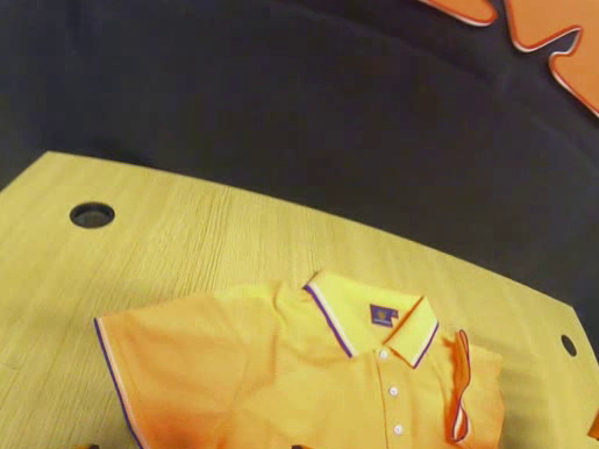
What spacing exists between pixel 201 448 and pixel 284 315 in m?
0.17

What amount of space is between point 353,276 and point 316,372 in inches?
7.36

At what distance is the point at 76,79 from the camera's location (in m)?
0.42

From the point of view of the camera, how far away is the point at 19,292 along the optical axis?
279 millimetres

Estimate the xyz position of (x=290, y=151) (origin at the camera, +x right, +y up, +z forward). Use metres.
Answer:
(-0.009, 0.116, 0.516)

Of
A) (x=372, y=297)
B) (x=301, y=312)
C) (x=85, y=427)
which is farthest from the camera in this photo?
(x=372, y=297)

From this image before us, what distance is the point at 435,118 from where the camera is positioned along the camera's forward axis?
0.47 m

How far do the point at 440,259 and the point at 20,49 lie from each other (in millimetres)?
741

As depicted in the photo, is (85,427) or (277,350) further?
(277,350)

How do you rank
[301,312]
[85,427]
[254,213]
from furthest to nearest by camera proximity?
[254,213], [301,312], [85,427]

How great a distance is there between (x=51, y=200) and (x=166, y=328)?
0.897ft

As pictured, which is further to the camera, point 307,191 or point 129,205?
point 307,191

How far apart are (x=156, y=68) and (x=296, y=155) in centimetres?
23.1

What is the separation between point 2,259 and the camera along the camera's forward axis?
0.30 metres

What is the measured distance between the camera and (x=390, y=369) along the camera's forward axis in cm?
35.5

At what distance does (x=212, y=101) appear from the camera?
464mm

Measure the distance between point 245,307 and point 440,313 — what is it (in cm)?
28.6

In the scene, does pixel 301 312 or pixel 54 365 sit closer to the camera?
pixel 54 365

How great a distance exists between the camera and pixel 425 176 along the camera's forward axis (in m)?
0.53

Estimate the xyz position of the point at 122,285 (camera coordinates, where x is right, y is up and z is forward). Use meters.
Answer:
(-0.175, -0.066, 0.336)

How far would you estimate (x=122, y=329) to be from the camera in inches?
11.51

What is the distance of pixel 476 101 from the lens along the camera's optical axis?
1.454 feet

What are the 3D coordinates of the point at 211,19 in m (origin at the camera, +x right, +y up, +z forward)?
(-0.081, 0.293, 0.388)
